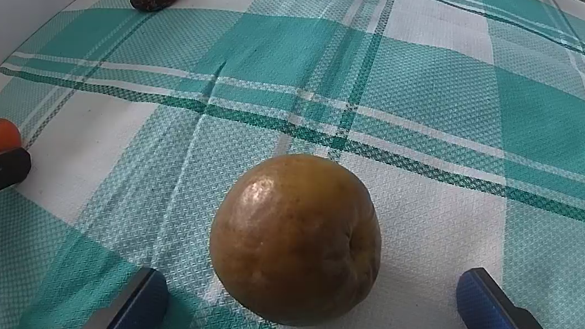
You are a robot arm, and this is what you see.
Find the depth of the checked bedspread seen at [499, 103]. 6.3 in
Estimate the distance from the camera to the brown pear seen at [295, 239]. 2.9 in
Am I right that the brown pear seen at [295, 239] is wider than 0.83 in? (yes/no) yes
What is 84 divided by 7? 84 divided by 7 is 12.
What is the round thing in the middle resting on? on the checked cloth
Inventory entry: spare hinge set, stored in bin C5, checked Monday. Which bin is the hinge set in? The hinge set is in bin C5.
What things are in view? A round brown fruit, a checked cloth, two gripper fingertips, a dark object at the top, and orange and black items at the left edge are in view.
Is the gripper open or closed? The gripper is open.
